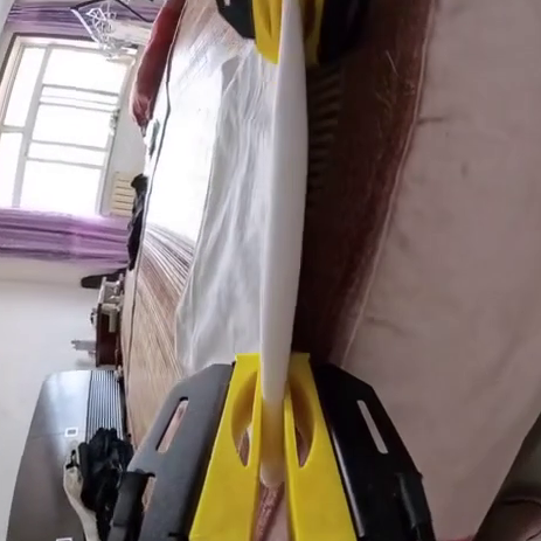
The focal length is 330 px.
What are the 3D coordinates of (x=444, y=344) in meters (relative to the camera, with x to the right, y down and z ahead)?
(0.102, 0.038, 0.174)

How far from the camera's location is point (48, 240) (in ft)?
14.663

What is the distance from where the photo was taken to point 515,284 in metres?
0.165

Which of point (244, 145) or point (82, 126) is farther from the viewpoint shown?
point (82, 126)

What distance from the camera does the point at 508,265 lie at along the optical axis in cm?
16.4

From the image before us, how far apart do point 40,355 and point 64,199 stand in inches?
111.29

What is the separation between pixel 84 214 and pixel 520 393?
5562 millimetres

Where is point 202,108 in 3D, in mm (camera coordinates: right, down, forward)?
(-148, -372, 714)

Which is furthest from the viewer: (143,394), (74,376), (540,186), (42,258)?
(42,258)

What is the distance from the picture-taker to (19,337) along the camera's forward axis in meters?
3.075

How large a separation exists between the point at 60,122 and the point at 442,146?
5.887 metres

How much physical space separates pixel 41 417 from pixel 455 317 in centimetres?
273.5

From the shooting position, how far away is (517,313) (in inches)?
6.57

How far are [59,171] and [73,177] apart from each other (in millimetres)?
254

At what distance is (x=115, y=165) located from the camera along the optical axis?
4799 millimetres

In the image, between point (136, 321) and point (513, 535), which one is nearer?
point (513, 535)

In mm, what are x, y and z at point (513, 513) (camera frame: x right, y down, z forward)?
(550, 490, 467)

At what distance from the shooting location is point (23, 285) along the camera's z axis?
14.329ft

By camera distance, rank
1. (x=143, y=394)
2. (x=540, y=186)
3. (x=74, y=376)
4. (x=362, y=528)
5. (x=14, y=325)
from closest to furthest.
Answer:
1. (x=362, y=528)
2. (x=540, y=186)
3. (x=143, y=394)
4. (x=74, y=376)
5. (x=14, y=325)

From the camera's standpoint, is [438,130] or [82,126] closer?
[438,130]

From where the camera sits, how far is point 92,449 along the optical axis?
111.2 cm

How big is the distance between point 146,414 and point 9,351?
3.022m

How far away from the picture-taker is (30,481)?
1.368 meters
